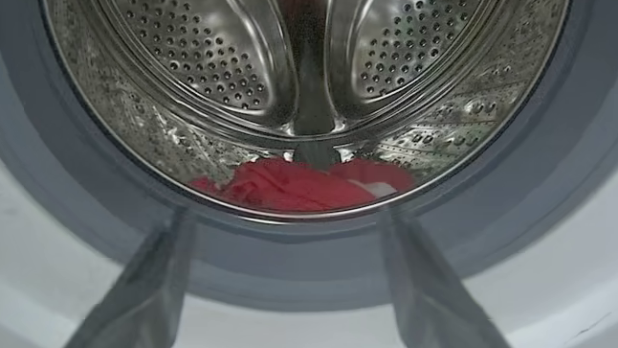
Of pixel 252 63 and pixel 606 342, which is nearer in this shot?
pixel 606 342

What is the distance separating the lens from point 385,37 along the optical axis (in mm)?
610

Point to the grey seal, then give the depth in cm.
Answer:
(22, 130), 23.1 cm

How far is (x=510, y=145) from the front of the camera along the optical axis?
0.297m

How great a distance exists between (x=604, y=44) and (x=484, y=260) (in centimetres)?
13.2

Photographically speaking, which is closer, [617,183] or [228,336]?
[617,183]

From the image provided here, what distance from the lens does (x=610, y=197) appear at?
0.263 meters

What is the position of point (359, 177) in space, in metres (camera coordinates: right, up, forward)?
(0.041, -0.004, 0.396)

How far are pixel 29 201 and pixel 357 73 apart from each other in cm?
46.1

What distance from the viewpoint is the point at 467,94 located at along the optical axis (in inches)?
22.88

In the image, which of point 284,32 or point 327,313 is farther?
point 284,32

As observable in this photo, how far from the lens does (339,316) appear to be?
1.036 feet

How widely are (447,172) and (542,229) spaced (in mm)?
83

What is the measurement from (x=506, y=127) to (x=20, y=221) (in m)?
0.303

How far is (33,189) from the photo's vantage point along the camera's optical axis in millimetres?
250

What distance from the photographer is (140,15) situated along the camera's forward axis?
0.594 metres

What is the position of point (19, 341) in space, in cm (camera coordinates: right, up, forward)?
(-18.9, -10.9, 29.3)

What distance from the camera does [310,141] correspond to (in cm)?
65.8
